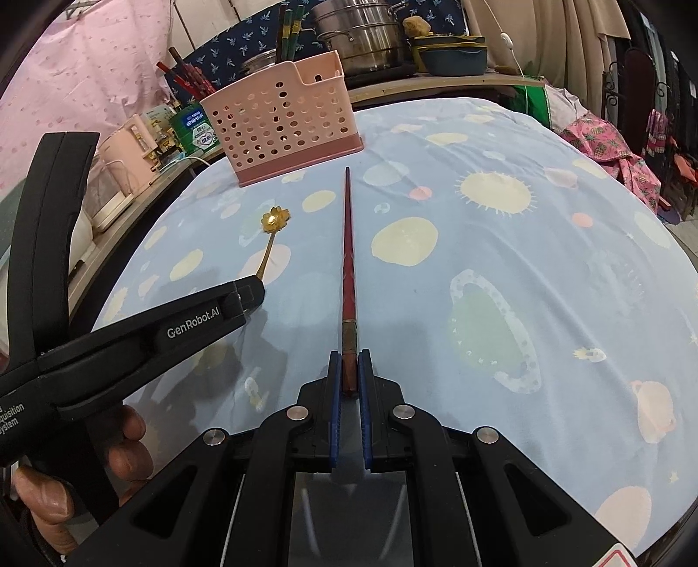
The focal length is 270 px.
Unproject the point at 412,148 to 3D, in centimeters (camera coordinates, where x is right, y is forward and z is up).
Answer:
(6.9, 27.1, 16.4)

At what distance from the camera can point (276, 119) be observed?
0.28 meters

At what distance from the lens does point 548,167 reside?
0.19m

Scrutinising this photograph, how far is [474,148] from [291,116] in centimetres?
21.8

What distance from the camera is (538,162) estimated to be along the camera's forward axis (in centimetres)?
20.0

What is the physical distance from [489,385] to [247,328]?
5.55 inches

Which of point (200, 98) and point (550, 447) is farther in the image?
point (200, 98)

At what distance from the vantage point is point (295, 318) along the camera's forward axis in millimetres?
157

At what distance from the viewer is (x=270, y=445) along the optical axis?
61 millimetres

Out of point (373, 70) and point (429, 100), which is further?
point (373, 70)

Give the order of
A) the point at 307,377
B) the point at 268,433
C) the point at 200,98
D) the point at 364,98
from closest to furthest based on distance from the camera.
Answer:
the point at 268,433 < the point at 307,377 < the point at 200,98 < the point at 364,98

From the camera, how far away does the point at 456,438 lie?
0.07m

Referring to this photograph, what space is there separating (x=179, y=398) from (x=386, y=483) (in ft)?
0.45

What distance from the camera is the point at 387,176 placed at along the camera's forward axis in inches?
9.36

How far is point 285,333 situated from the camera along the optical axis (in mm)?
152

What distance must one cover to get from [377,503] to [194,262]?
0.859 ft

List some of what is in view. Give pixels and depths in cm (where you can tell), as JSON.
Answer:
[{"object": "blue dish", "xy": [450, 56]}, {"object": "holder", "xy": [283, 121], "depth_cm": 27.8}, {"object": "chopstick", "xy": [349, 244], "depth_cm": 18.2}, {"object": "spoon", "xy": [271, 227], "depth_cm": 22.9}]

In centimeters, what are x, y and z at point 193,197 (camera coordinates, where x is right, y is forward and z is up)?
(-27.3, 39.0, 16.5)
